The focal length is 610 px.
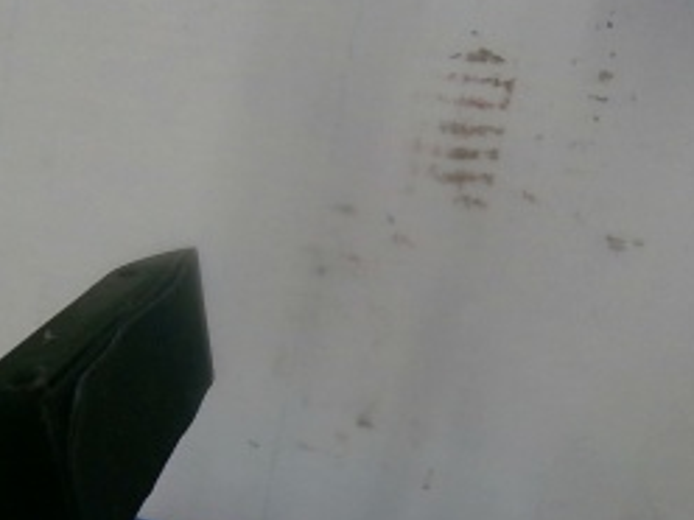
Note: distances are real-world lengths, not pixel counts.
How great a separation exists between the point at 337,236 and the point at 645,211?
14.0 centimetres

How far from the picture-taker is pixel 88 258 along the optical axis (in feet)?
1.06

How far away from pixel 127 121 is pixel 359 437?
0.19 metres

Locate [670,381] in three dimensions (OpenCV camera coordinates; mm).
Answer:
(144, 54, 257)

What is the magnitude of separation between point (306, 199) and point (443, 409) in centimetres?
11.9

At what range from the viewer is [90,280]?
32.3cm

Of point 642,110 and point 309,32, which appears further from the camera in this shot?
point 309,32

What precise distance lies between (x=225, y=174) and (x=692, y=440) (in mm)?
250

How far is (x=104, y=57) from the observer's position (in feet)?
1.03

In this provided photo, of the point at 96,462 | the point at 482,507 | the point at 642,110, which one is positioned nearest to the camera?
the point at 96,462

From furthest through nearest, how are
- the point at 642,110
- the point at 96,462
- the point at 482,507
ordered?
the point at 482,507 → the point at 642,110 → the point at 96,462

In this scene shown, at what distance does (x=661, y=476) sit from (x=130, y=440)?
260 millimetres

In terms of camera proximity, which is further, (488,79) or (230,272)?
(230,272)

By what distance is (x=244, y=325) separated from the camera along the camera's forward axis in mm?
304

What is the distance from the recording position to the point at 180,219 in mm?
309

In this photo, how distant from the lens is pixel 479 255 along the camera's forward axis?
27.4cm

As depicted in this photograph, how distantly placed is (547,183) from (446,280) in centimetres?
6.4

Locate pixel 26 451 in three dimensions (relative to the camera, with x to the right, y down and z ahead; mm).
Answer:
(-32, 19, 64)

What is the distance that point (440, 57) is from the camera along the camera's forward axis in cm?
27.5

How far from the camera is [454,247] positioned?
27.7cm

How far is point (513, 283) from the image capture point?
271mm

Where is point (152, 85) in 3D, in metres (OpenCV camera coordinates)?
(-0.095, -0.087, 0.309)

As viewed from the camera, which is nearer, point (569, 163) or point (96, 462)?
point (96, 462)
